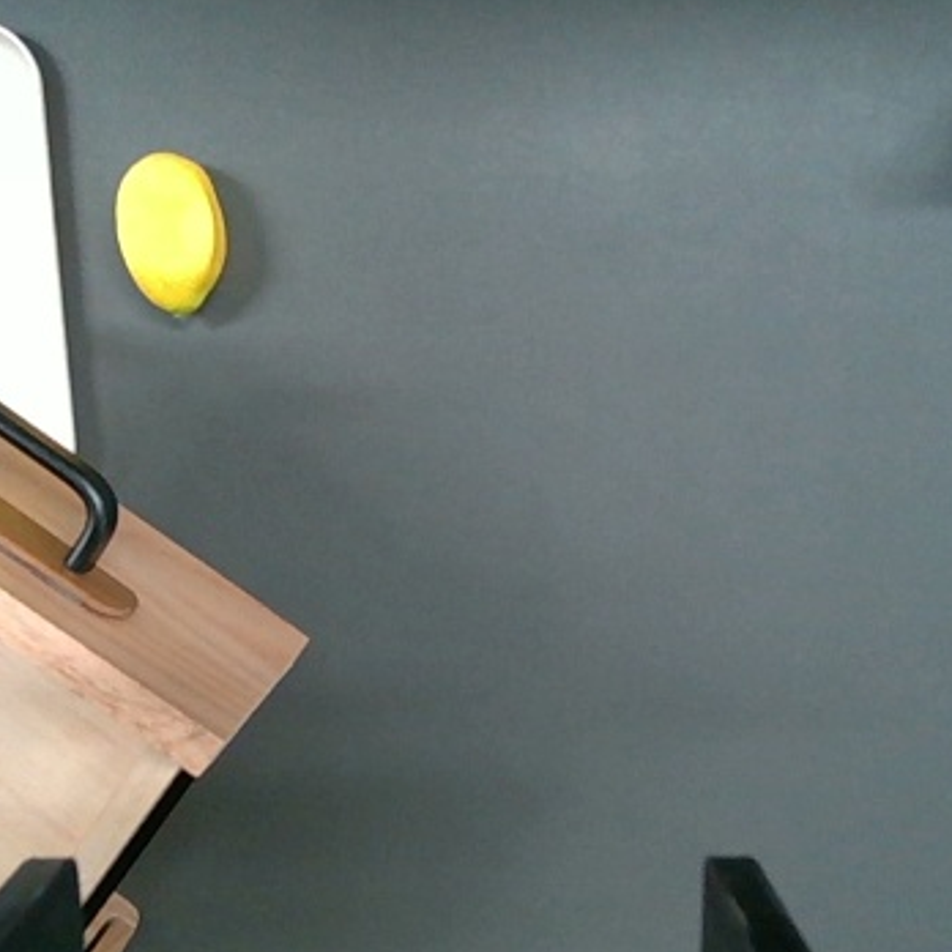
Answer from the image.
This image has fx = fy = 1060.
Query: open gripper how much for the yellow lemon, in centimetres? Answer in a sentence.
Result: The width of the yellow lemon is 5.6 centimetres.
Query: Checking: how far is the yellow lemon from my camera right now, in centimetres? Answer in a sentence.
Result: The estimated depth of the yellow lemon from the camera is 56.2 centimetres.
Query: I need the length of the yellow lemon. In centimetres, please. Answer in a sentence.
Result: The estimate for the length of the yellow lemon is 8.6 centimetres.
